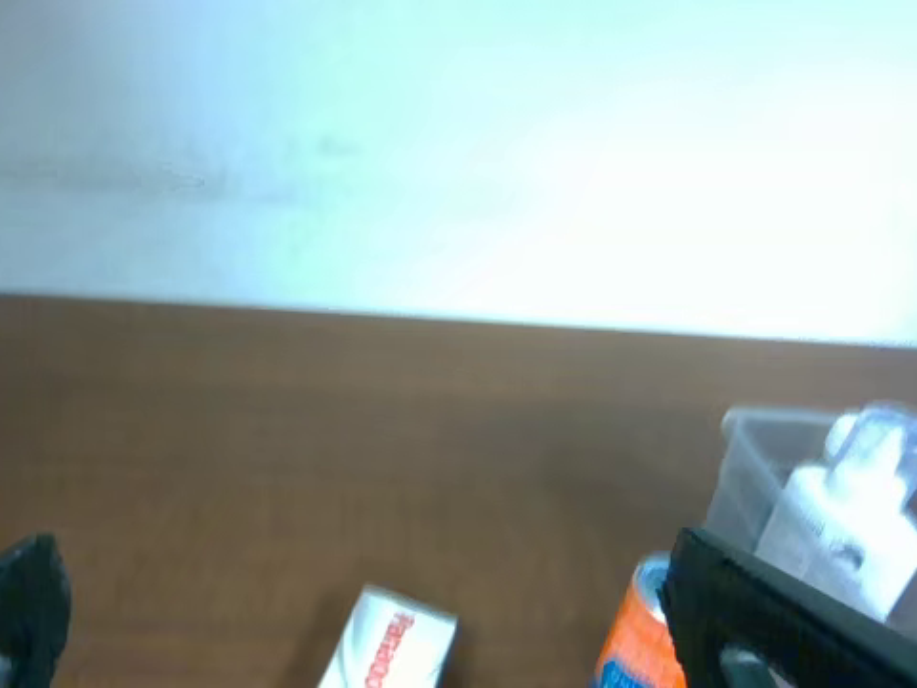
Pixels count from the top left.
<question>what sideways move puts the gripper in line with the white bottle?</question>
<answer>0.219 m to the right</answer>
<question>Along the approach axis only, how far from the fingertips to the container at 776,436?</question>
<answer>about 0.224 m</answer>
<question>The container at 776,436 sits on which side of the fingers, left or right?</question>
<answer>right</answer>
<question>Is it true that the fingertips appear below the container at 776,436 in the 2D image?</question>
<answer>yes</answer>
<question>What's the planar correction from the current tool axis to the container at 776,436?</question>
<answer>0.232 m to the right, 0.131 m down</answer>
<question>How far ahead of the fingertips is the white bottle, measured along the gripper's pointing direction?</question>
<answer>about 0.146 m</answer>
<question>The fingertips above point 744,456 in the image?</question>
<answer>no</answer>
